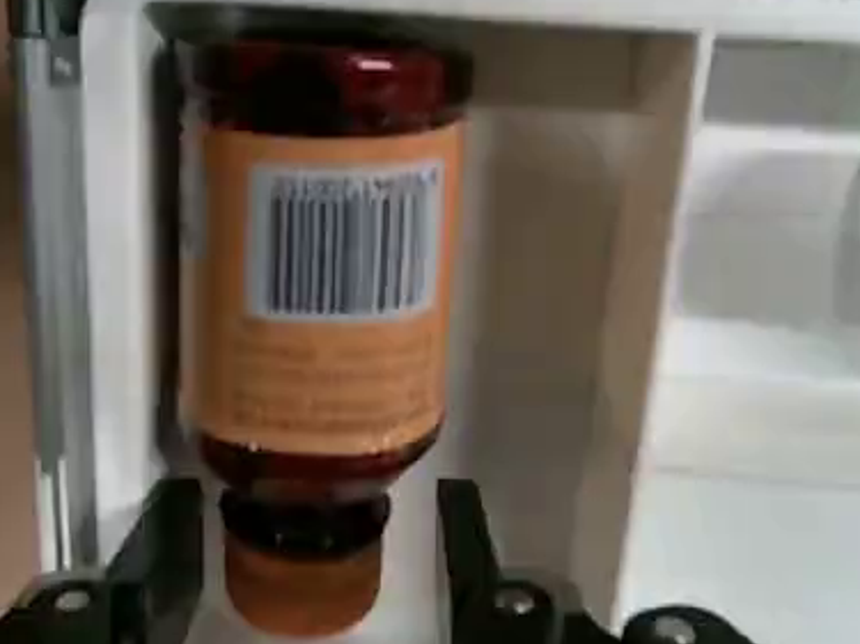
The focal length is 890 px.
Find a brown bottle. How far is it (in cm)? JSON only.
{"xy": [319, 129], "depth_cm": 11.9}
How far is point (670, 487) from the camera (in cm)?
17.1
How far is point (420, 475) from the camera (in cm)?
17.6
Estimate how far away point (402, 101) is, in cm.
12.1
